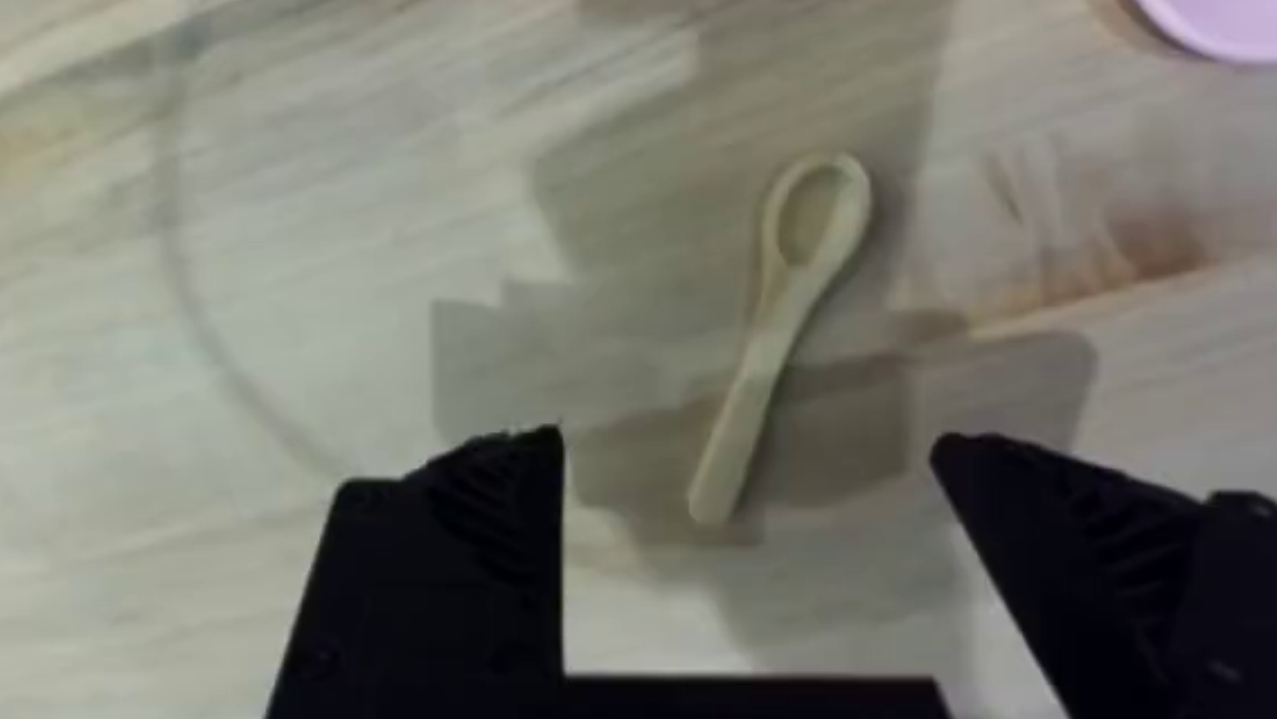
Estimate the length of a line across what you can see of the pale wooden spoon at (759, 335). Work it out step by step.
Physical size ≈ 9.2 cm
Edge pixels: (701, 456), (846, 155)
Apparent size = √((846 - 701)² + (456 - 155)²) = 334 px
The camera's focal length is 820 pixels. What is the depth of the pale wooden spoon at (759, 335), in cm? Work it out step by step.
Depth = focal length · physical size / apparent size = 820 · 9.2 / 334 = 22.6 cm
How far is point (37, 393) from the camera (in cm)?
25.6
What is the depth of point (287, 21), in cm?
20.7
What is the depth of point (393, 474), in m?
0.257
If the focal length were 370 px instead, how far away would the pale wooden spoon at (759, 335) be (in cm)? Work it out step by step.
Depth = focal length · physical size / apparent size = 370 · 9.2 / 334 = 10.2 cm
